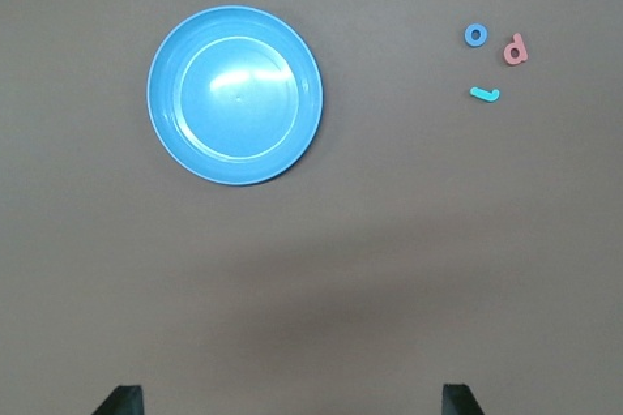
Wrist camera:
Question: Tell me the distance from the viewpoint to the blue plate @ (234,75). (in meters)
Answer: Depth: 0.583 meters.

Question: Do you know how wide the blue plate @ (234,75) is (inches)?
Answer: About 7.7 inches.

